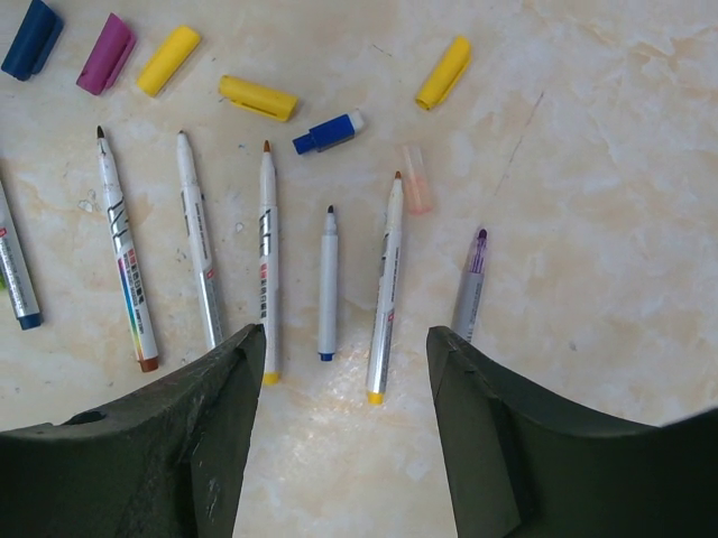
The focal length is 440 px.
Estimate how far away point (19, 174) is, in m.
0.24
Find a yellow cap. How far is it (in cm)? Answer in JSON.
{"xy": [257, 98], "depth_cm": 23.5}
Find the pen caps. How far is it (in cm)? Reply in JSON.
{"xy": [168, 59], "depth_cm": 23.0}
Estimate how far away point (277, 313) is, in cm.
24.7
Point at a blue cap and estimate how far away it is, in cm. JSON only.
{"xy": [329, 131], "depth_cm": 23.7}
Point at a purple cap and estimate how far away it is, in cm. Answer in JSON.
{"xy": [106, 53], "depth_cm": 22.8}
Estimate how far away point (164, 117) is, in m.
0.24
